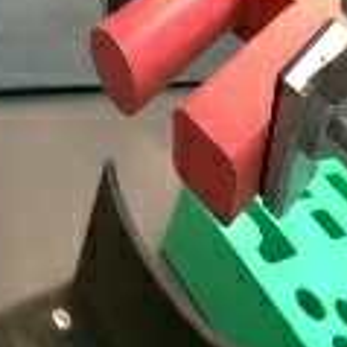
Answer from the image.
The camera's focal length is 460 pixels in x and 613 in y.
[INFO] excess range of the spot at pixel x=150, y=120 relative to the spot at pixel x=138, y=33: 34.2 centimetres
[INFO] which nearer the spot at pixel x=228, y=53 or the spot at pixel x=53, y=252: The spot at pixel x=53, y=252
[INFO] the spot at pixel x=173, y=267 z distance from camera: 34.0 centimetres
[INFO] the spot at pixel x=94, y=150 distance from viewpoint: 40.1 centimetres
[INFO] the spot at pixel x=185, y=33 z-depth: 14.5 centimetres
